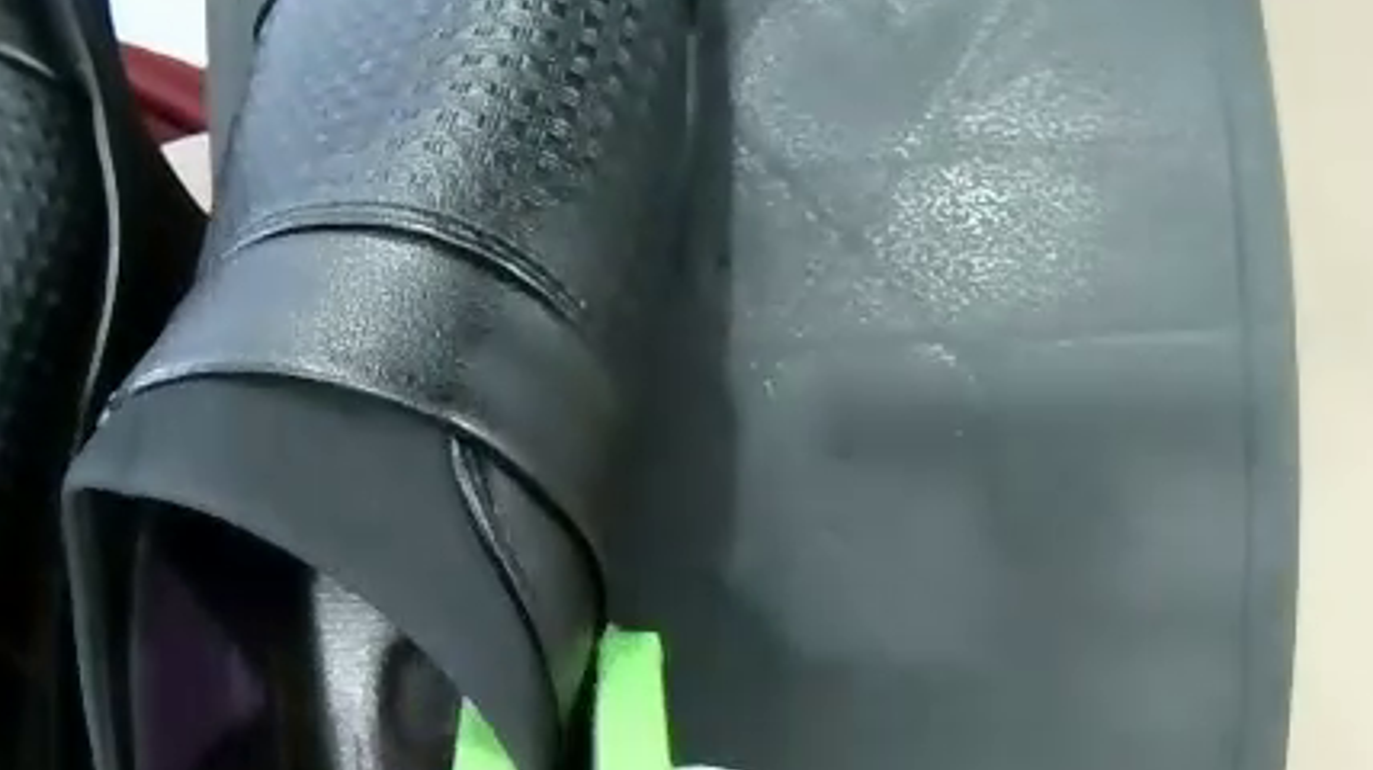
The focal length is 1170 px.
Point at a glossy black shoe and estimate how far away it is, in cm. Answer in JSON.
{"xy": [335, 498], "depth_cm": 11.8}
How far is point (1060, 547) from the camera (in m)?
0.184
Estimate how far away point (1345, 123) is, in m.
0.243
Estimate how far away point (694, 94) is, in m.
0.183
